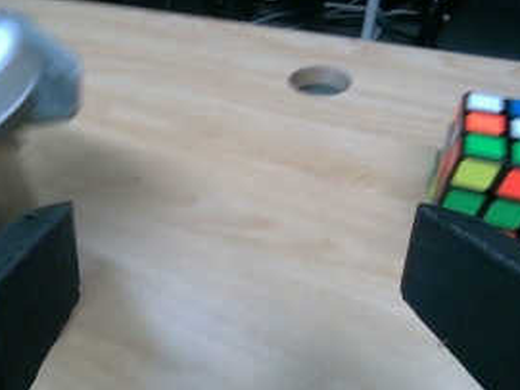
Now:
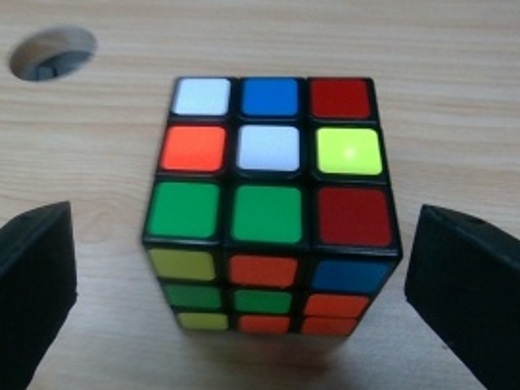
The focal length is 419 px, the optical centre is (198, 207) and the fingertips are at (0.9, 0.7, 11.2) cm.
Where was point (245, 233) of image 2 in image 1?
out of view
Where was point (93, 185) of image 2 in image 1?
[359, 157]
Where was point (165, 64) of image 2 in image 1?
[406, 101]
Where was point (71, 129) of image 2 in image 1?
[340, 125]
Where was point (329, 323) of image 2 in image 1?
out of view
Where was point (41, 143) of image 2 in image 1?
[319, 129]
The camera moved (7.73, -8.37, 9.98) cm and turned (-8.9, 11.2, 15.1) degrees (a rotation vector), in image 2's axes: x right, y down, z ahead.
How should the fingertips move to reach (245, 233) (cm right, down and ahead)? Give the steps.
Match in image 1: out of view, so can't triangulate
Estimated depth ≈ 8.9 cm
Right of the camera = (x - centre x) * depth / focal length = (245 - 198) * 8.9 / 419 = 1.0 cm
Down from the camera = (y - centre y) * depth / focal length = (233 - 207) * 8.9 / 419 = 0.6 cm
From the fingertips = (right, down, depth) - fingertips = (1.0, 0.6, 8.9) - (0.9, 0.7, 11.2) = (0.1, -0.1, -2.3) cm
Between the fingers? yes
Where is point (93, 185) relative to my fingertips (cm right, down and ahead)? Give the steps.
Match in image 1: (359, 157)
Lens distortion: small
With the camera's turn undone = (359, 157) rotated by (8.9, -11.2, -15.1) degrees = (249, 64)
Disparity in x = 249 - 93 = 156 px
Pixels from centre = 249 - 198 = 51 px
Depth = (focal length * move right - pixels from centre * move ahead) / disparity = (419 * 7.73 - 51 * 9.98) / 156 = (3238.87 - 508.98) / 156 = 2729.89 / 156 = 17.5 cm
Right of the camera = (x - centre x) * depth / focal length = (93 - 198) * 17.5 / 419 = -4.4 cm
Down from the camera = (y - centre y) * depth / focal length = (185 - 207) * 17.5 / 419 = -0.9 cm
From the fingertips = (right, down, depth) - fingertips = (-4.4, -0.9, 17.5) - (0.9, 0.7, 11.2) = (-5.3, -1.6, 6.3) cm
Between the fingers? no
